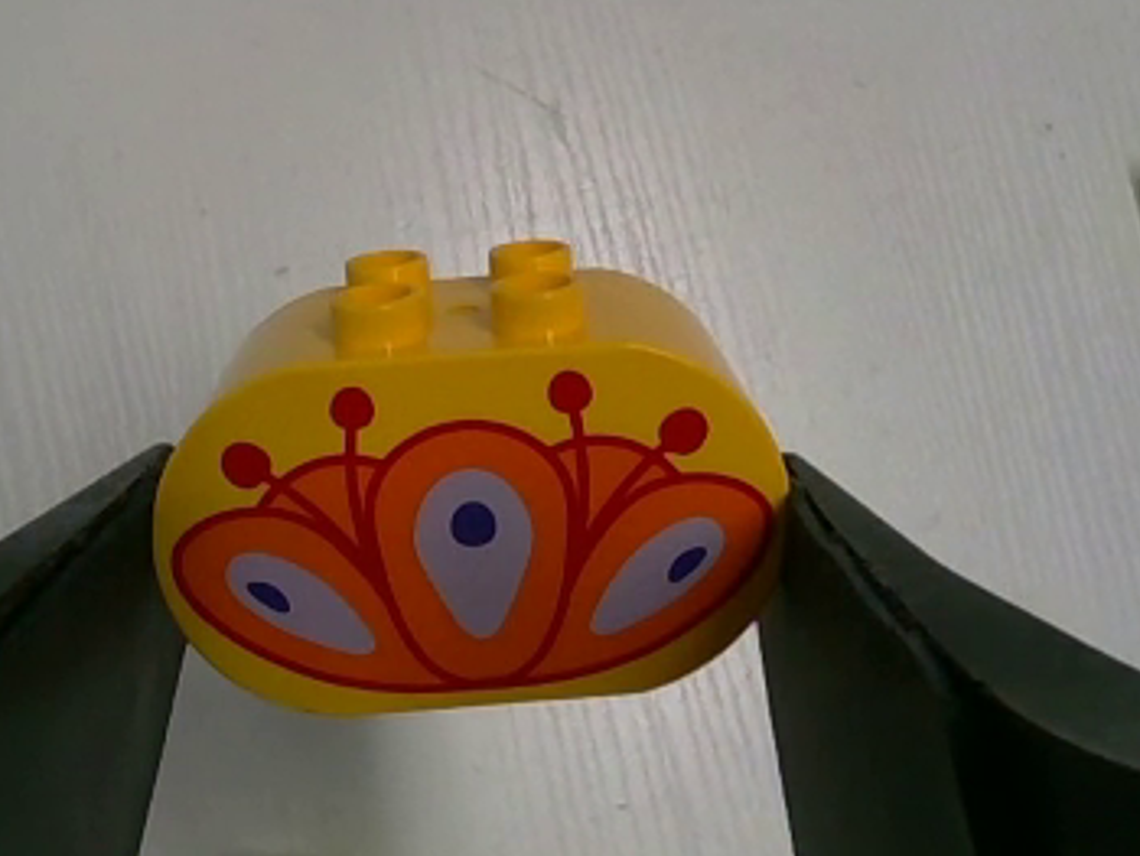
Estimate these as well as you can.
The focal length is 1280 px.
(1) width of the yellow lego at <499, 486>? Measure in mm. Leave out the unit.
Solution: 60
(2) What distance separates the yellow lego at <499, 486> from the camera? Measure in mm. Leave out the unit.
Solution: 122
